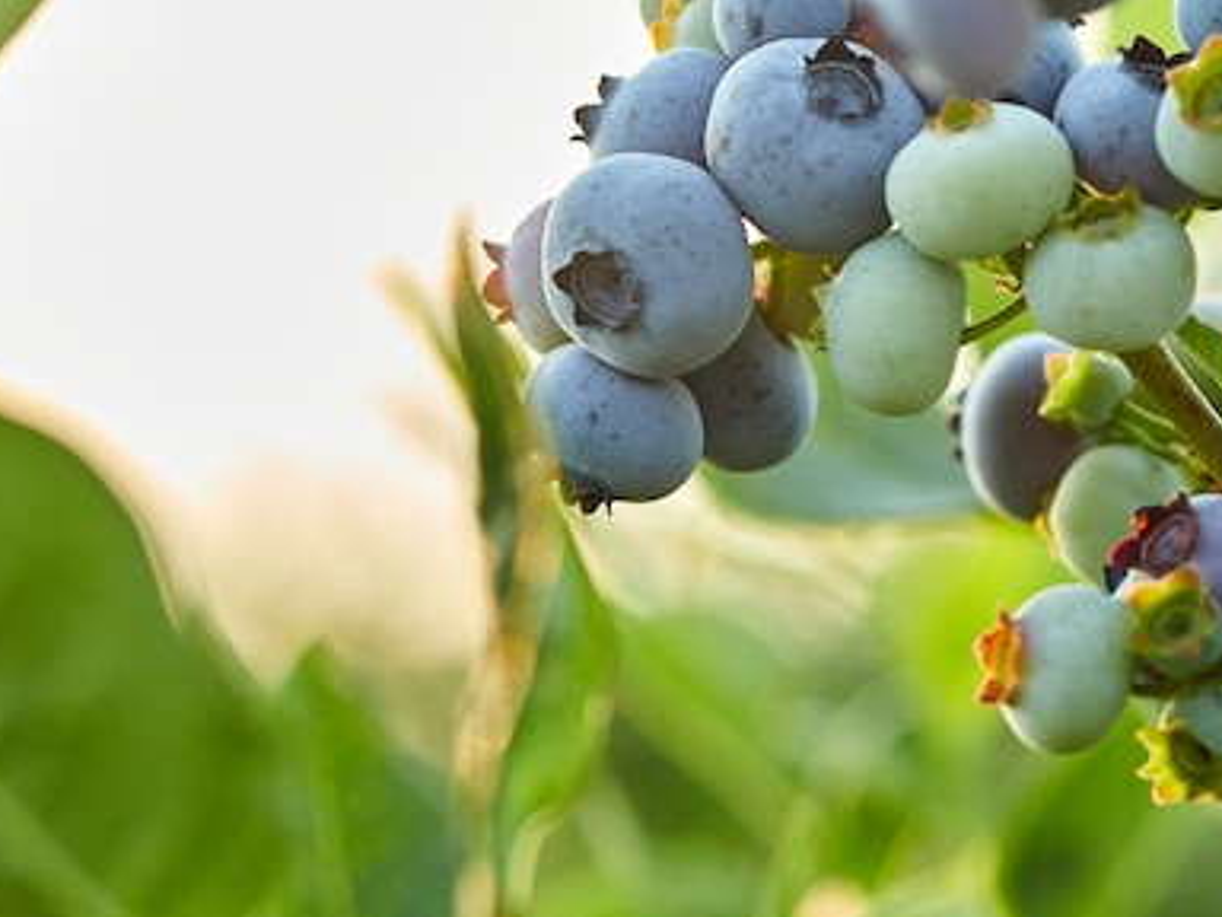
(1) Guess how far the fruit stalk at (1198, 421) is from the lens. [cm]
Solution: 28.0 cm
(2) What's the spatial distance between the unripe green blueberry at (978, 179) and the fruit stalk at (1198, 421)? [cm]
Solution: 2.9 cm
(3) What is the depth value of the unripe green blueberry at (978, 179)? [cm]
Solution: 26.2 cm
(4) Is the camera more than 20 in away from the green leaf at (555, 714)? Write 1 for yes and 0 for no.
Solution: 0
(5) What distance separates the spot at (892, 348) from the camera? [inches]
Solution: 10.6 in
